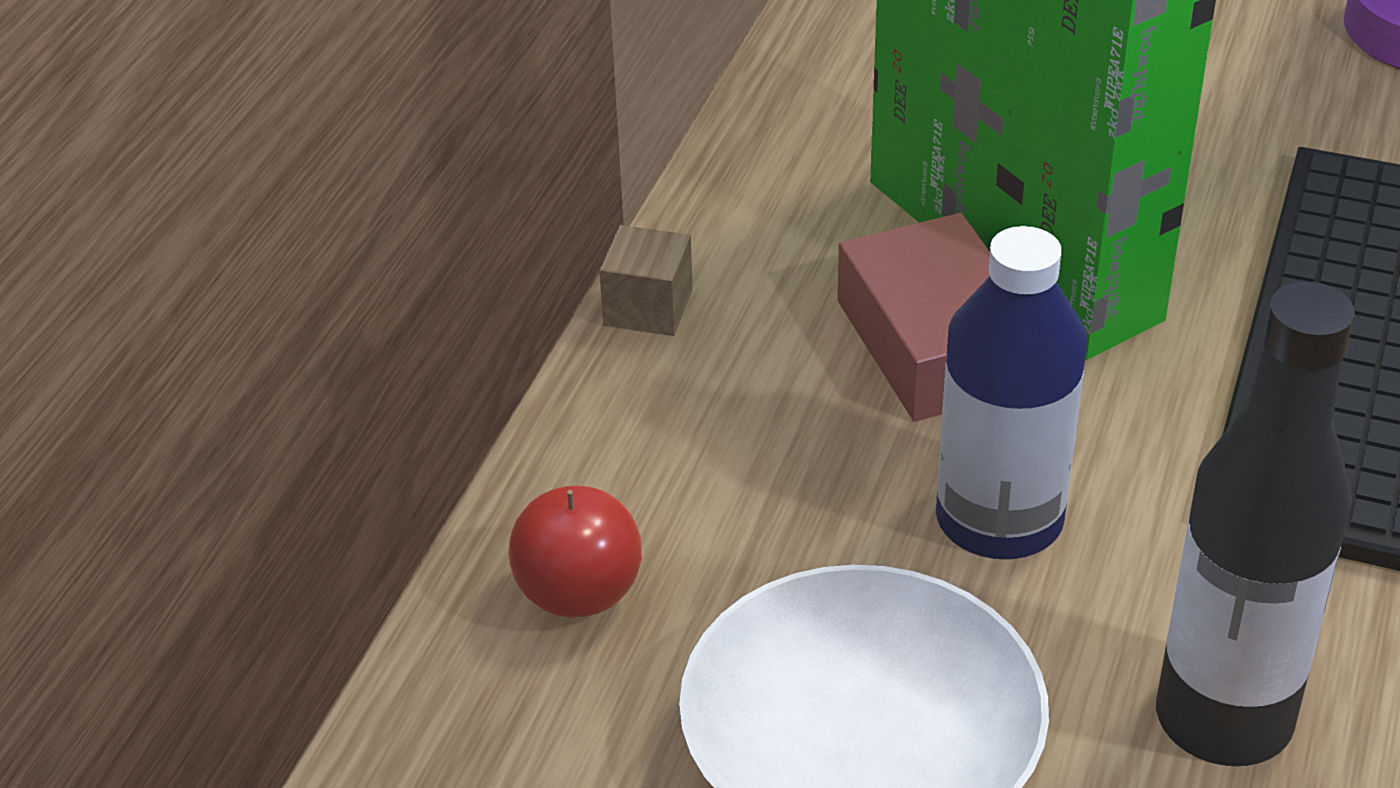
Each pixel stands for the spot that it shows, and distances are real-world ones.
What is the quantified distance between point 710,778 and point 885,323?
29.2 centimetres

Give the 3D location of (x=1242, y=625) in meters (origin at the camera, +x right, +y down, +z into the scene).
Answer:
(0.217, 0.092, 0.881)

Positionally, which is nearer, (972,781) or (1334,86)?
(972,781)

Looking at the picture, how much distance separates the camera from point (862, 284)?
1.123m

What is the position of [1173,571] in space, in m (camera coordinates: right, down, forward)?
(0.220, 0.082, 1.023)

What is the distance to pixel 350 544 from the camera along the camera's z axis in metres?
1.408

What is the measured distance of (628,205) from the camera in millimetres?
2306

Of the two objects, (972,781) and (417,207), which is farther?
(417,207)

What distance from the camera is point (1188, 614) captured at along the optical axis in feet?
2.957

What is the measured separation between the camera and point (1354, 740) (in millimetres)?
948

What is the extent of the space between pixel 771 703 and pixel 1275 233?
418mm

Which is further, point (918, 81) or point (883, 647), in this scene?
point (918, 81)

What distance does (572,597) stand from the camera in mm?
980

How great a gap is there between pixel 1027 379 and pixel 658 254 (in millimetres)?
257

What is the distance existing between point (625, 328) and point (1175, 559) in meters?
0.312

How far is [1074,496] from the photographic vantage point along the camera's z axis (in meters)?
1.060

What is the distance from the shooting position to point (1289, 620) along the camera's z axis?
0.878 meters
